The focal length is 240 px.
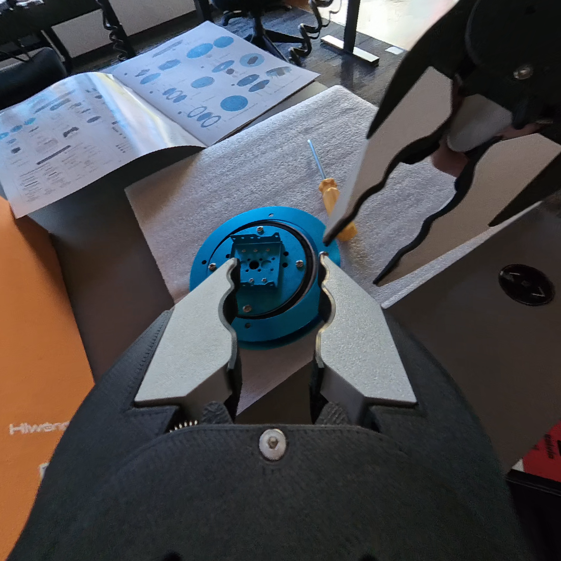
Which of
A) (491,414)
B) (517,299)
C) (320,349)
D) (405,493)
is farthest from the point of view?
(517,299)

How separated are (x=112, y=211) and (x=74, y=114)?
0.169 m

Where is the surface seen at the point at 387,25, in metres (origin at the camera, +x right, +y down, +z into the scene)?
(0.865, -2.062, 1.901)

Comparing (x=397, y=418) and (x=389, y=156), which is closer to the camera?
(x=397, y=418)

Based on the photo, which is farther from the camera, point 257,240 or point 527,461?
point 527,461

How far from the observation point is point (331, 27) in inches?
77.09

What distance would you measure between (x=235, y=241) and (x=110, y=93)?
0.344m

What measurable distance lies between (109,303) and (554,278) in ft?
1.197

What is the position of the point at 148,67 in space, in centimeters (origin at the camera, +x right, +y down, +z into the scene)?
(-22.1, -35.7, 39.4)

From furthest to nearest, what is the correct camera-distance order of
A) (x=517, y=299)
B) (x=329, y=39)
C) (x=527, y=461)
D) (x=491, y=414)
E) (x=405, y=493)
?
1. (x=329, y=39)
2. (x=527, y=461)
3. (x=517, y=299)
4. (x=491, y=414)
5. (x=405, y=493)

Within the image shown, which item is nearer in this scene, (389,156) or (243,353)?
(389,156)

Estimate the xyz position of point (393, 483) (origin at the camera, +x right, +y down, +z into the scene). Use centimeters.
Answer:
(2.1, 3.8, 4.5)

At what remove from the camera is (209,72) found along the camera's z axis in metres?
0.378

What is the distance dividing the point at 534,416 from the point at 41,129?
1.845 feet

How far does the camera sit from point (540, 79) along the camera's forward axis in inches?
4.01

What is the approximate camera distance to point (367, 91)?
4.977 feet

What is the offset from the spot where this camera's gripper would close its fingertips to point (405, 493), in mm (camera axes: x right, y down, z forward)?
(24, 54, -109)

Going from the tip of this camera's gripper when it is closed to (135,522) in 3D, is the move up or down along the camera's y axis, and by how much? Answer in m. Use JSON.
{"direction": "down", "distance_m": 0.056}

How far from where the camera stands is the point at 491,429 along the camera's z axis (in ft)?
0.472

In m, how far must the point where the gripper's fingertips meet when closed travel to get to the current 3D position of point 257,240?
0.046

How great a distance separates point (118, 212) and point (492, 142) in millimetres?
321

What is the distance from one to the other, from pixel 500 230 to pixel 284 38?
2240mm

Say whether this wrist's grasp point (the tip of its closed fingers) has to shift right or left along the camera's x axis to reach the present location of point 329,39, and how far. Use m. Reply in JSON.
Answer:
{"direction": "right", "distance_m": 0.373}

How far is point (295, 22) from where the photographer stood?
205.9cm

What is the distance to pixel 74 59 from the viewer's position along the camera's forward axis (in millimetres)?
2093

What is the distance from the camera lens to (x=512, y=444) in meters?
0.139

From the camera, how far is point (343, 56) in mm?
1740
